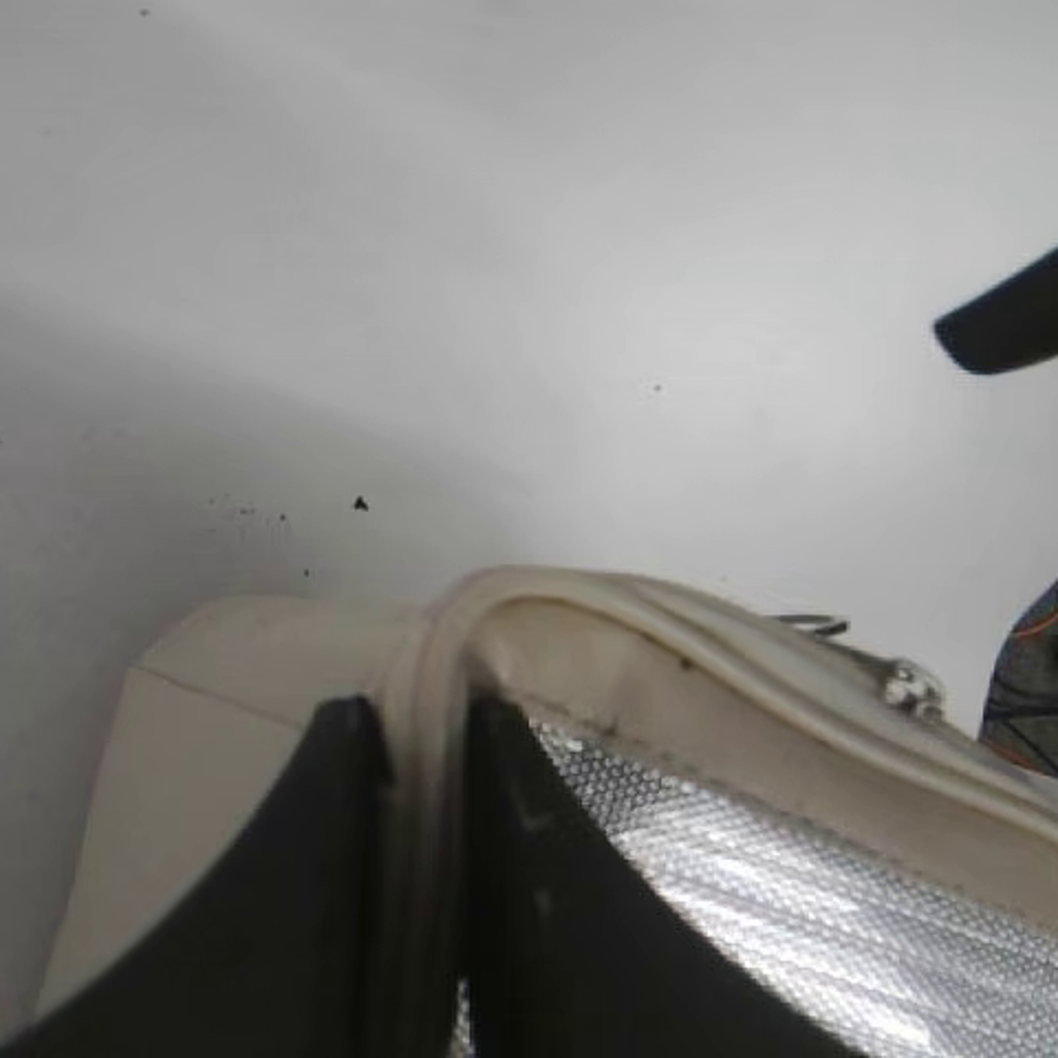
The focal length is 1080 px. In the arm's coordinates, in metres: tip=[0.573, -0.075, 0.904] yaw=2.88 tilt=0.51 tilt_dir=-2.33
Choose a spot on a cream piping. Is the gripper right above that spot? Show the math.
Cream piping: pixel (433, 739)
Going straight down, the gripper lands at: (417, 812)
Offset right in the picture ≈ -0.003 m
Offset up in the picture ≈ 0.010 m
Picture right, in the arm's axes = (cos(yaw), sin(yaw)) = (cos(2.88), sin(2.88)) = (-0.966, 0.259)
Picture up, in the arm's axes = (-sin(yaw), cos(yaw)) = (-0.259, -0.966)
Move = offset right × picture right + offset up × picture up = -0.003 × (-0.966, 0.259) + 0.010 × (-0.259, -0.966) = (0.000, -0.010) m
New position = tip + move = (0.573, -0.075) + (0.000, -0.010) = (0.573, -0.085) m
Length of the move = √(0.000² + (-0.010)²) = 0.010 m
Lined up (within 0.02 m)? 0.010 < 0.02, so yes
